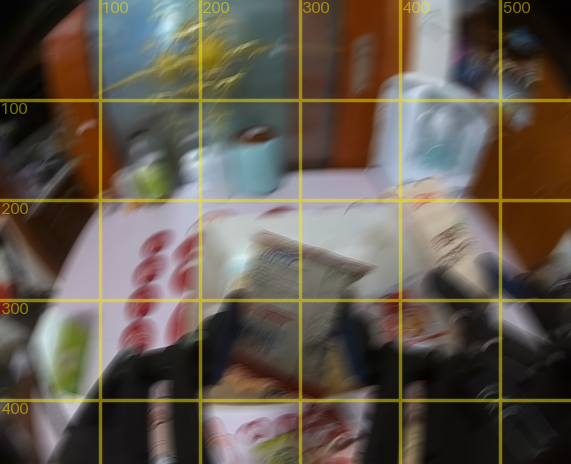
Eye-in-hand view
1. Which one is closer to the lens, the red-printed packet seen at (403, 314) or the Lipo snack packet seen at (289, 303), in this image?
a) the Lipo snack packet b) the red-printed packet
a) the Lipo snack packet
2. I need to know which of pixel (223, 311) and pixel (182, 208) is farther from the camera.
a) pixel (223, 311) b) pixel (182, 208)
b) pixel (182, 208)
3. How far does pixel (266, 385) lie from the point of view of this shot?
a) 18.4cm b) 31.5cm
a) 18.4cm
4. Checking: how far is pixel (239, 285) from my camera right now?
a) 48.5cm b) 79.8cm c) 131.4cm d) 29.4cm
d) 29.4cm
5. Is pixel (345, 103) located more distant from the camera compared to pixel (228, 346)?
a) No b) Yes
b) Yes
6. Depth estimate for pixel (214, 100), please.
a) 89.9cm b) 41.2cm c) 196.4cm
b) 41.2cm
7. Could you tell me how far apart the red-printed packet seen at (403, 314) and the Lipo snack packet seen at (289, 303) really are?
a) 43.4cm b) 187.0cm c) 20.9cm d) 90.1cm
c) 20.9cm
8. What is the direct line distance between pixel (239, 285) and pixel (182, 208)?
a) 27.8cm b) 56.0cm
a) 27.8cm
